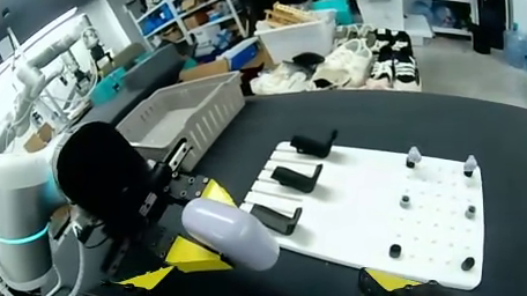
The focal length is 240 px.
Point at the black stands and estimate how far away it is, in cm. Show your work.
Location: (294, 177)
Endpoints: (275, 181), (317, 178)
Span in pixels = sqrt((317 - 275)^2 + (181 - 178)^2) = 42 px
Actual span ≈ 5.3 cm
Depth = focal length * actual span / span in pixels = 240 * 5.3 / 42 = 30.3 cm
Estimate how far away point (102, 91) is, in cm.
159.1
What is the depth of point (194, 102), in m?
0.619
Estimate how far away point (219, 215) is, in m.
0.113
